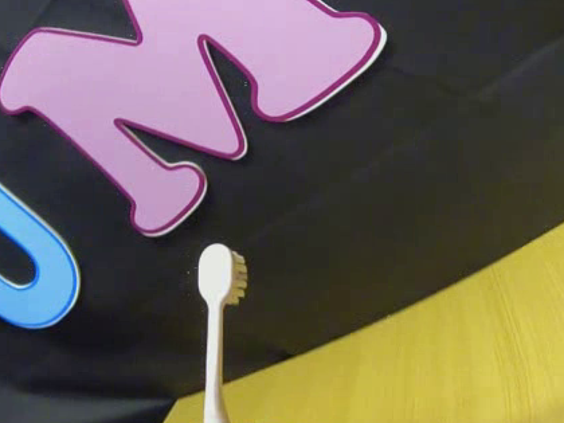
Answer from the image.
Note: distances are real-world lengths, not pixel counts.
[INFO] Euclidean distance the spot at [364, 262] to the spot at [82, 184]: 370 mm
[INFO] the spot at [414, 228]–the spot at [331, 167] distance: 132 mm
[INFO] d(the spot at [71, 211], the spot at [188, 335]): 279 mm
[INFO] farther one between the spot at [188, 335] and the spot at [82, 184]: the spot at [188, 335]
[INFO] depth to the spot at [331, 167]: 467 mm
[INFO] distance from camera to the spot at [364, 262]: 530 mm
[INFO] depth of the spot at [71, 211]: 519 mm
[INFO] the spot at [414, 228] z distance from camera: 498 mm
